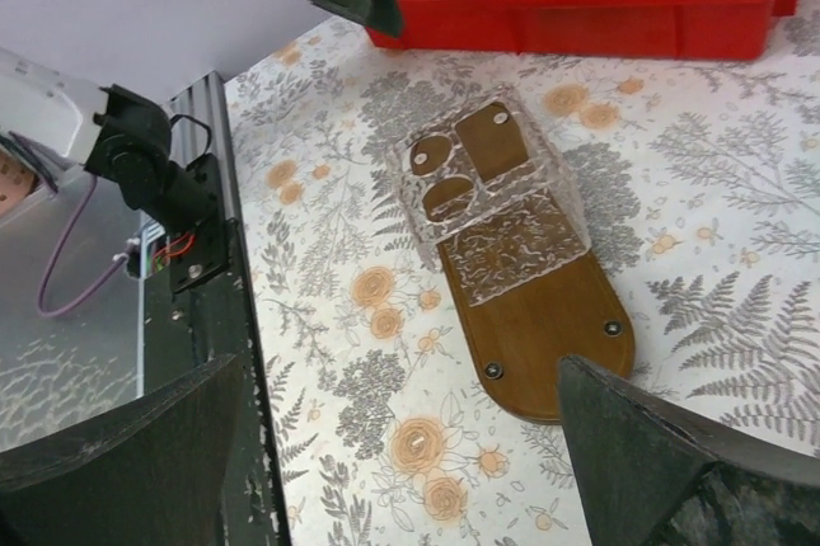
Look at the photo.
Query: Identify whether the red crate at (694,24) is left or right of the gripper in the image.
A: left
B: right
Result: B
Query: Is the gripper going to be short of the red crate even after moving 24 cm in the direction it points?
A: No
B: Yes
Result: B
